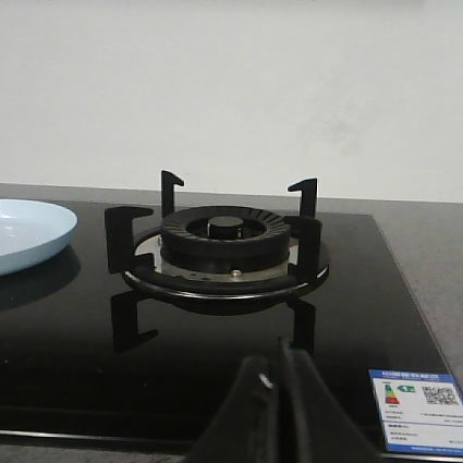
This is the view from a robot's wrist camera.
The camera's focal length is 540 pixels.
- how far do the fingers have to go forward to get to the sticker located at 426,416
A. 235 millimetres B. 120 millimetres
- B.
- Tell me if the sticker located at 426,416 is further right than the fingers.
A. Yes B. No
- A.
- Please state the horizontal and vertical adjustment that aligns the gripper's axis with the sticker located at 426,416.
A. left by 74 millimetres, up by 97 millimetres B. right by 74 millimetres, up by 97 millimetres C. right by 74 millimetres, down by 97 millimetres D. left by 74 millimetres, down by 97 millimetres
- C.
